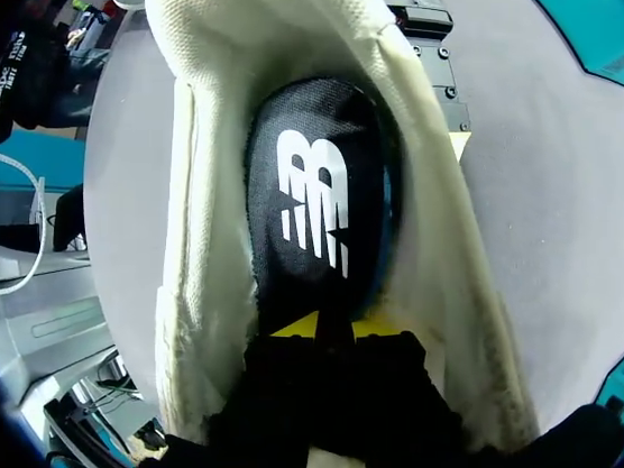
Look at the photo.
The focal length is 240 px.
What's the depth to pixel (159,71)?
0.165 m
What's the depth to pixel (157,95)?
0.165 m
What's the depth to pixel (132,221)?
0.179 m
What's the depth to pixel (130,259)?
0.184 m
